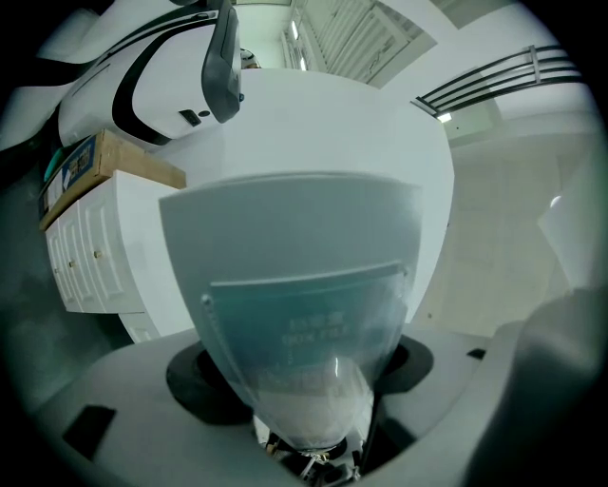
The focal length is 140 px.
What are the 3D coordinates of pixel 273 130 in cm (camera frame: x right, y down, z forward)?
(-20.1, -75.3, 79.5)

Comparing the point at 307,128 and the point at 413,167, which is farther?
the point at 413,167

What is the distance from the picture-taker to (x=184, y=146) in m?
0.679

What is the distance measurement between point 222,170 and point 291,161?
0.438 metres

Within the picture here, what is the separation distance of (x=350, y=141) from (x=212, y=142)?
95.7 centimetres

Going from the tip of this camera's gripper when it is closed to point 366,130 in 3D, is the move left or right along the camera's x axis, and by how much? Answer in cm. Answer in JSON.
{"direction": "right", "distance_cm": 49.3}

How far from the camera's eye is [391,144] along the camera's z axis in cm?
96.5

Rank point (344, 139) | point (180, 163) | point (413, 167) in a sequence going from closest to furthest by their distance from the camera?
point (180, 163) < point (344, 139) < point (413, 167)

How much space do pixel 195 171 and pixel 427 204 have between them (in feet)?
5.881

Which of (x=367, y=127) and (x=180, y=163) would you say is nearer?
(x=180, y=163)

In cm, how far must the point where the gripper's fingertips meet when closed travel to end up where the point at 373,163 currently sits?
121.0

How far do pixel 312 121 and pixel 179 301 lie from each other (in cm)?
131.7

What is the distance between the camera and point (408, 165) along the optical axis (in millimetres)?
1012

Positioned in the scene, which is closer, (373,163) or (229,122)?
(229,122)

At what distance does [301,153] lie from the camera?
2.795 ft

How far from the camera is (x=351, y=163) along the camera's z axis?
0.923 metres

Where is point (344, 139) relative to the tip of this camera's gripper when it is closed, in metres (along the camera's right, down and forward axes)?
(0.291, -0.822, 0.782)

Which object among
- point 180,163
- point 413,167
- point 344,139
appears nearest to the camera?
point 180,163

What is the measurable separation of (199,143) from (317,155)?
793 millimetres

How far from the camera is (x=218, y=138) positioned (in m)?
0.725

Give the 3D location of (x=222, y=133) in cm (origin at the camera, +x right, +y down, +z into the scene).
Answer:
(-52.4, -72.1, 72.4)

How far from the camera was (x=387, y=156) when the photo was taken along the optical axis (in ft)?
3.191

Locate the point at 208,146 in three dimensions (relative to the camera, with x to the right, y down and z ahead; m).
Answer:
(-0.611, -0.629, 0.721)

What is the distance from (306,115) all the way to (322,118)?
121 millimetres

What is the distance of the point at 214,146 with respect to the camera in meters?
0.728

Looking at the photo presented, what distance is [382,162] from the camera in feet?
3.184
